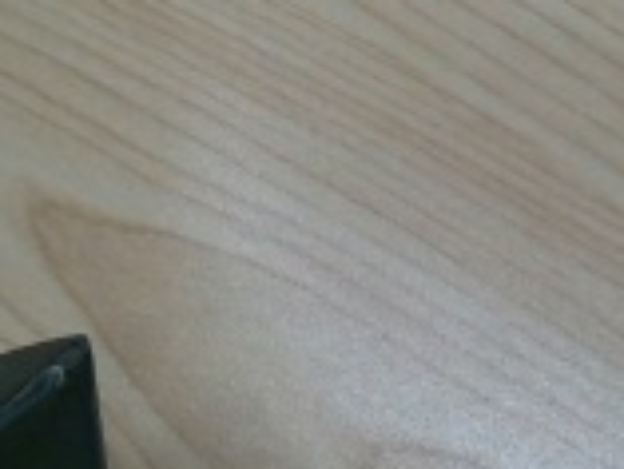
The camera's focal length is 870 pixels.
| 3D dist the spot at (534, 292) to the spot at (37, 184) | 6.9 cm |
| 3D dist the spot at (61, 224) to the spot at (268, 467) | 4.5 cm |
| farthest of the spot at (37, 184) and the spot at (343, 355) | The spot at (37, 184) |
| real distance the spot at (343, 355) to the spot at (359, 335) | 0.3 cm |
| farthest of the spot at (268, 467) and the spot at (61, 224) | The spot at (61, 224) |
